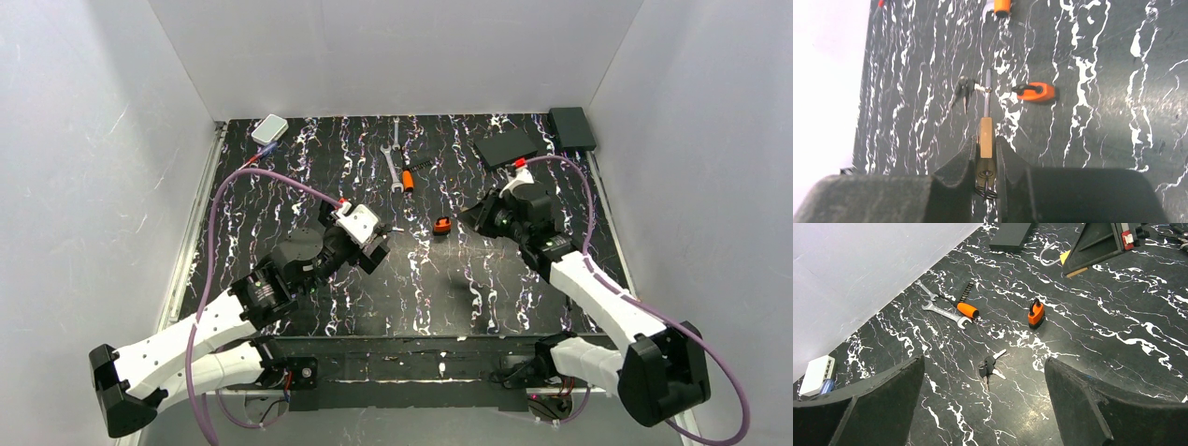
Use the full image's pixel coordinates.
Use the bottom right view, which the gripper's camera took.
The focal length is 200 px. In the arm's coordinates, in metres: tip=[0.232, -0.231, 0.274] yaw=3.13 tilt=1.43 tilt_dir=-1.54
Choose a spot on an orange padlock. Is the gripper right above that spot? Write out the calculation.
Orange padlock: at (1036, 313)
Going straight down, the gripper lands at: (1025, 418)
Offset right in the picture ≈ 0.047 m
Offset up in the picture ≈ 0.195 m
Picture right, in the arm's axes = (cos(yaw), sin(yaw)) = (cos(3.13), sin(3.13)) = (-1.000, 0.012)
Picture up, in the arm's axes = (-sin(yaw), cos(yaw)) = (-0.012, -1.000)
Move = offset right × picture right + offset up × picture up = 0.047 × (-1.000, 0.012) + 0.195 × (-0.012, -1.000) = (-0.049, -0.194) m
New position = tip + move = (0.232, -0.231) + (-0.049, -0.194) = (0.183, -0.425) m
Distance to move = √((-0.049)² + (-0.194)²) = 0.200 m
Lined up (within 0.02 m)? 0.200 ≥ 0.02, so no
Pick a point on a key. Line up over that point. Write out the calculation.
Key: at (988, 366)
Going straight down, the gripper lands at: (1025, 418)
Offset right in the picture ≈ -0.067 m
Offset up in the picture ≈ 0.105 m
Picture right, in the arm's axes = (cos(yaw), sin(yaw)) = (cos(3.13), sin(3.13)) = (-1.000, 0.012)
Picture up, in the arm's axes = (-sin(yaw), cos(yaw)) = (-0.012, -1.000)
Move = offset right × picture right + offset up × picture up = -0.067 × (-1.000, 0.012) + 0.105 × (-0.012, -1.000) = (0.066, -0.106) m
New position = tip + move = (0.232, -0.231) + (0.066, -0.106) = (0.298, -0.337) m
Distance to move = √(0.066² + (-0.106)²) = 0.125 m
Lined up before moving (within 0.02 m)? 0.125 ≥ 0.02, so no
